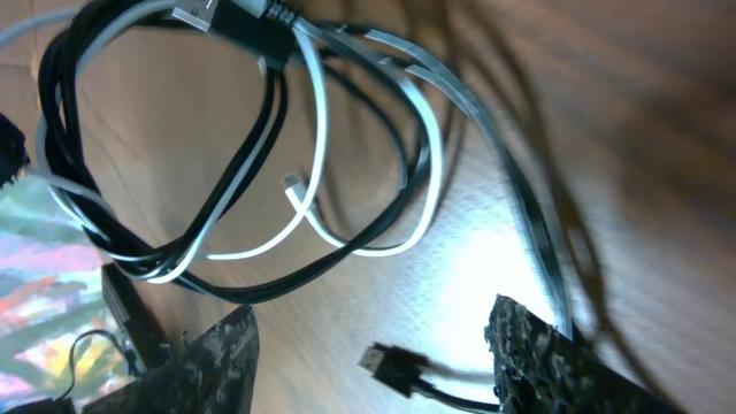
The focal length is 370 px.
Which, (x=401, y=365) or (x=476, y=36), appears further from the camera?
(x=401, y=365)

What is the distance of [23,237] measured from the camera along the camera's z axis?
766 mm

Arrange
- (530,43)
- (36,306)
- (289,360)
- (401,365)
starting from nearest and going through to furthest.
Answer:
(530,43), (401,365), (289,360), (36,306)

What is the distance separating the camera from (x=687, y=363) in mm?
107

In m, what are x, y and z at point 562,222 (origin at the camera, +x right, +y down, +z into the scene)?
(0.065, 0.006, 0.122)

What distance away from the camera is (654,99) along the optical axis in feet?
0.330

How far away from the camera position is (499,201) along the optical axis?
5.33 inches

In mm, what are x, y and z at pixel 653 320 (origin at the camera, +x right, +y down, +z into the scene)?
(86, 34, 110)

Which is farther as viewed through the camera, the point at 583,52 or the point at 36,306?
the point at 36,306

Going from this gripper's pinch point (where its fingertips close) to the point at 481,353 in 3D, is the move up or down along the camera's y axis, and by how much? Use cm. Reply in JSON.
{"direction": "down", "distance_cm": 2.6}

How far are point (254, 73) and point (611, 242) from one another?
0.652ft

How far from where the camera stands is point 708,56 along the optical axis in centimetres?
9.2

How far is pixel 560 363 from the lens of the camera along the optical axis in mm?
66

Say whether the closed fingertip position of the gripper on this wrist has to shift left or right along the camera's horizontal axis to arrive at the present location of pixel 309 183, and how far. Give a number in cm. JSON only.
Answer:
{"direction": "left", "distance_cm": 2.8}

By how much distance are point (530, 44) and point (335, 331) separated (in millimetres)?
172

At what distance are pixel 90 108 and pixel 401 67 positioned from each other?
1.609ft

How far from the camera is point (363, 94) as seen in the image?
0.553 ft

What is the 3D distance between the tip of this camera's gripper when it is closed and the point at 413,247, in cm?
7.6

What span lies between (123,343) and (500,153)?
19.71 inches

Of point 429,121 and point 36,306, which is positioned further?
point 36,306

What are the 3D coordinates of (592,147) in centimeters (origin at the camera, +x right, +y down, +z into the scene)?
(6.9, -1.8, 11.3)

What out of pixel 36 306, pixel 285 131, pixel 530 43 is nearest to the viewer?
pixel 530 43

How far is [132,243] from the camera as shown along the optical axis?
0.493 feet

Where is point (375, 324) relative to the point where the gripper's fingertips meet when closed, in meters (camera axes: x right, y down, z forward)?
(0.006, 0.026, 0.097)

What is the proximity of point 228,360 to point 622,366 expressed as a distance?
0.392 ft

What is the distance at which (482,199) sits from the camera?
0.458 feet

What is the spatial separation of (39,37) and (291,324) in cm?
66.3
